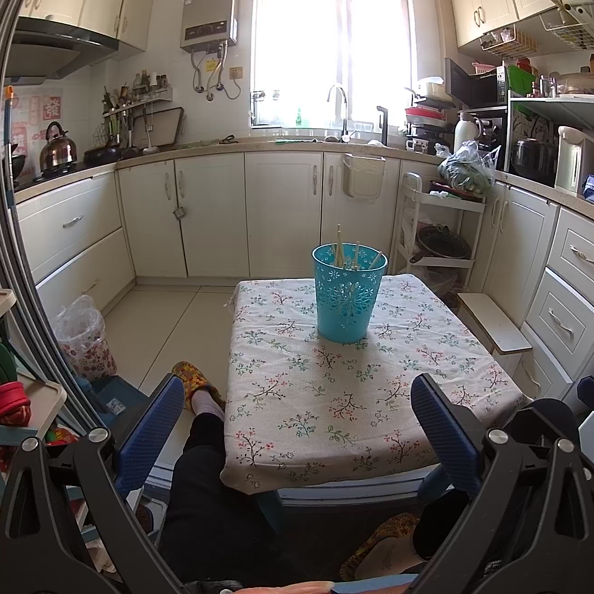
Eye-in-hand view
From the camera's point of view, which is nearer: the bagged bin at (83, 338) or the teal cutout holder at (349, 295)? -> the teal cutout holder
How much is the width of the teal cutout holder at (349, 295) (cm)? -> 11 cm
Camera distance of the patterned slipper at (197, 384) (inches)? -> 33 in
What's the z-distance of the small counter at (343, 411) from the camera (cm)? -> 38 cm
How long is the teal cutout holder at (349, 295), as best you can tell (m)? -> 0.19 m
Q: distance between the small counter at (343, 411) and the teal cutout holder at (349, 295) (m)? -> 0.19 m
